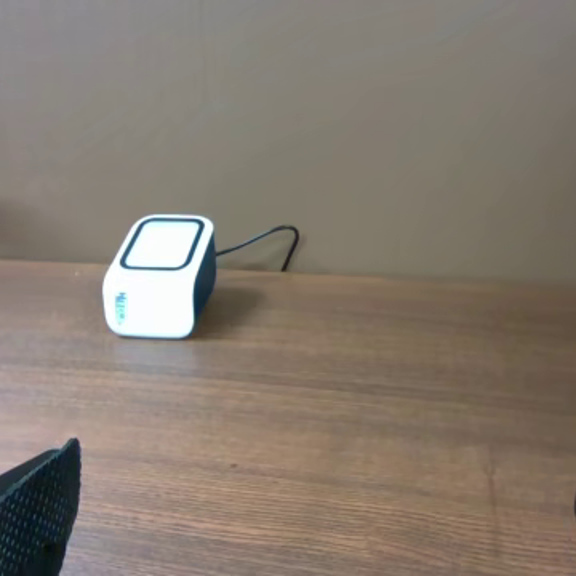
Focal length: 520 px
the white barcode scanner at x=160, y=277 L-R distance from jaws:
left: 0.159 m
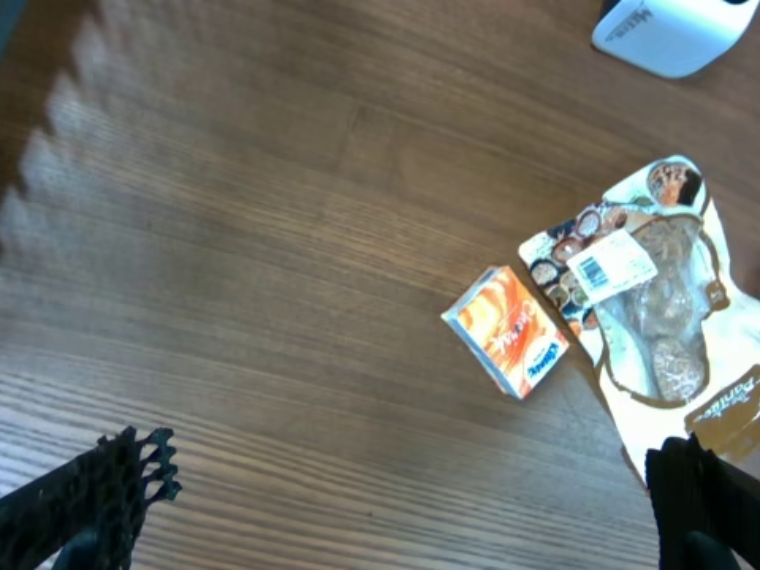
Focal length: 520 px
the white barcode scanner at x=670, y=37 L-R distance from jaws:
right: 0.186 m
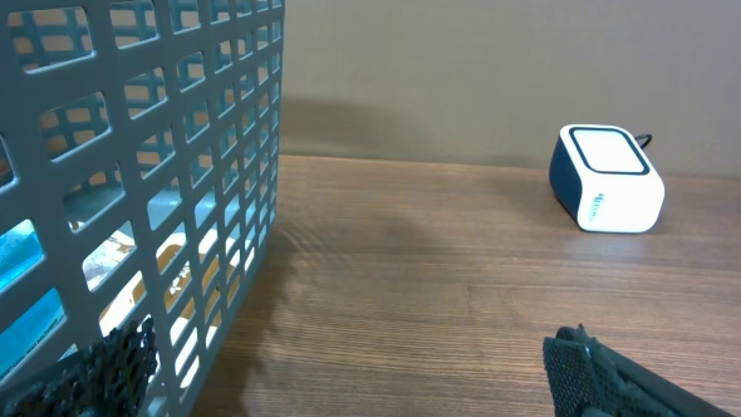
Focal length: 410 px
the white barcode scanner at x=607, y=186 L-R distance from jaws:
right: 0.278 m
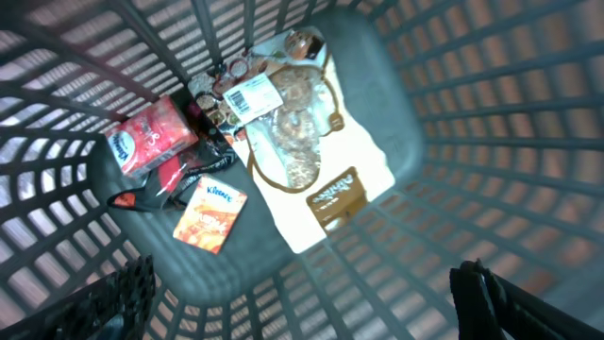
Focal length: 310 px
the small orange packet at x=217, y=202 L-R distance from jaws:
left: 0.089 m
